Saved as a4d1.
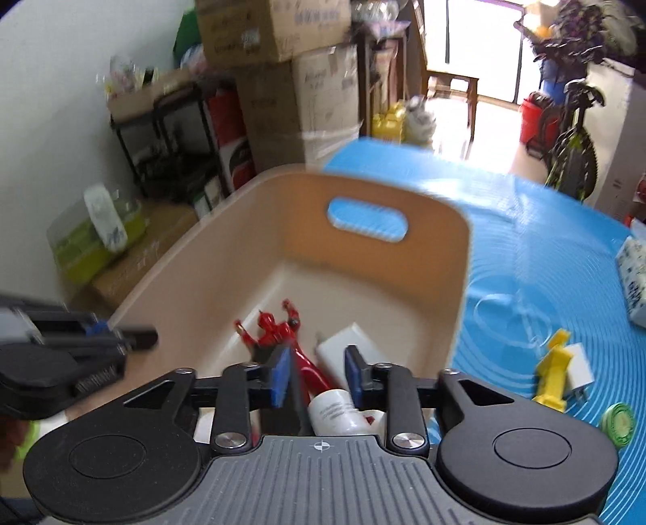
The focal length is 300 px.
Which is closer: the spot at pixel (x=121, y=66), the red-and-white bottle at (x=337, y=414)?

the red-and-white bottle at (x=337, y=414)

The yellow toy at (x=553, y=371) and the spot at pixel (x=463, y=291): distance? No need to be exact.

15cm

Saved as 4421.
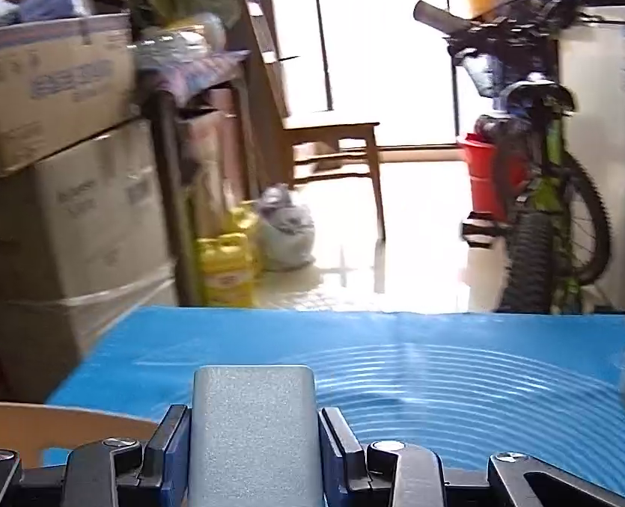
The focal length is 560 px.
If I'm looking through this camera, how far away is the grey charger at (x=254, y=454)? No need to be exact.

11cm

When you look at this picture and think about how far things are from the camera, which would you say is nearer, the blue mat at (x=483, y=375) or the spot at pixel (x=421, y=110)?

the blue mat at (x=483, y=375)

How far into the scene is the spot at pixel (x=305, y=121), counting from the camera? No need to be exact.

203cm

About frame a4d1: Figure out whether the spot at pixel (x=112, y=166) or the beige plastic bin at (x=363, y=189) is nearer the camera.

the beige plastic bin at (x=363, y=189)

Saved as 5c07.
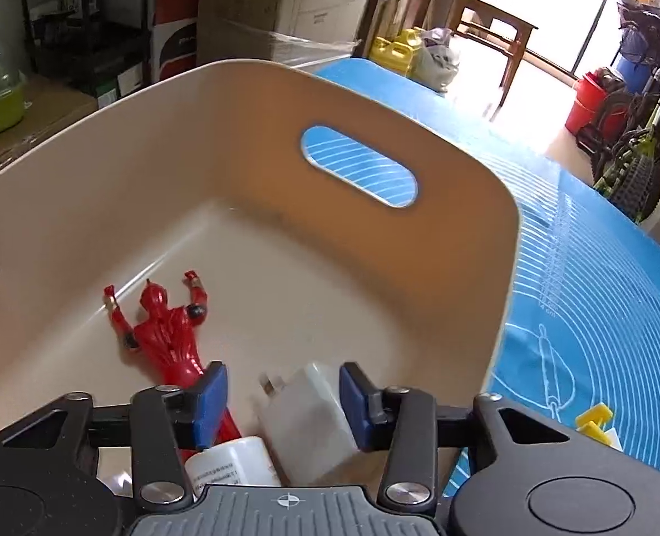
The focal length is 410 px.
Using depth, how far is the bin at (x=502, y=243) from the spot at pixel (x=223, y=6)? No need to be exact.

89cm

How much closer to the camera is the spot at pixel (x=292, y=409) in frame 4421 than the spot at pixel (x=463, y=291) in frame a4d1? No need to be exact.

4cm

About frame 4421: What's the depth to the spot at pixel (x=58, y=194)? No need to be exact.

89cm

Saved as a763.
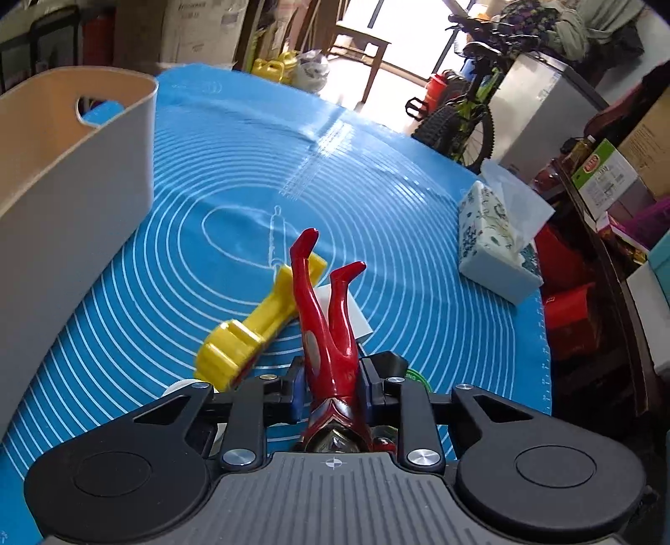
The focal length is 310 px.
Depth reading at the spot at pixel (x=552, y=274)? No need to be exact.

81cm

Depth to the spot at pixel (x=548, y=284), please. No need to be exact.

82cm

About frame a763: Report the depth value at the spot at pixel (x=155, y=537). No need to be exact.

3cm

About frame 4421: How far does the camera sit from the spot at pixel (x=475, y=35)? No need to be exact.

122cm

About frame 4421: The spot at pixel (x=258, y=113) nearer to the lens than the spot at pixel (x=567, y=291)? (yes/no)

no

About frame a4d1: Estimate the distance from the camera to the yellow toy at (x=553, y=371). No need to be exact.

21cm

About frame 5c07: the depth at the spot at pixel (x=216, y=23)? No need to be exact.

84cm

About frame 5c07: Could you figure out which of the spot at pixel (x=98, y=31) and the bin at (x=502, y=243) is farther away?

the spot at pixel (x=98, y=31)

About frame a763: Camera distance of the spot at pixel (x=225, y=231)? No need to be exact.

25cm

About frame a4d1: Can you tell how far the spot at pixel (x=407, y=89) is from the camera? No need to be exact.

158cm

